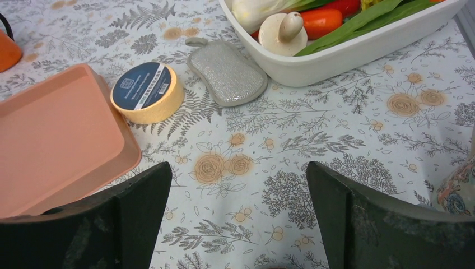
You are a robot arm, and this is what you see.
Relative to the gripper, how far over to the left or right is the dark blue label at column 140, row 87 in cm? Left by 15.1 cm
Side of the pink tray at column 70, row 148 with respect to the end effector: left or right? Left
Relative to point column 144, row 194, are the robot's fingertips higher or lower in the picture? Higher
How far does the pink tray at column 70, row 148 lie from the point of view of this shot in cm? Approx. 35.6 cm
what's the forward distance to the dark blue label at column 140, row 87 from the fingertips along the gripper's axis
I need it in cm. Approx. 21.3 cm
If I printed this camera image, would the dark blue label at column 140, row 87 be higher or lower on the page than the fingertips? Higher
